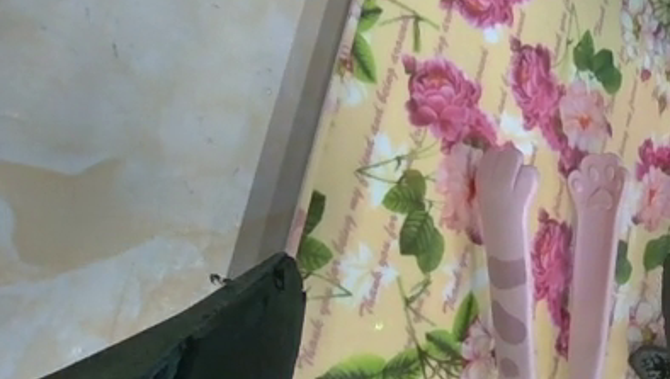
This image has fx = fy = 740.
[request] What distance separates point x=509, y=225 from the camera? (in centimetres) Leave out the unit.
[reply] 26.2
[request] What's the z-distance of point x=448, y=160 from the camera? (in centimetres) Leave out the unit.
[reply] 26.4
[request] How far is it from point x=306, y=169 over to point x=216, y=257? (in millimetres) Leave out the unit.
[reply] 39
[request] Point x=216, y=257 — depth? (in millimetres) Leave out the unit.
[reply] 222
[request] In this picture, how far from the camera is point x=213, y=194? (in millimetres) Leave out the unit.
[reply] 221
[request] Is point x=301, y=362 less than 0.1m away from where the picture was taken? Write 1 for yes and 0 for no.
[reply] 0
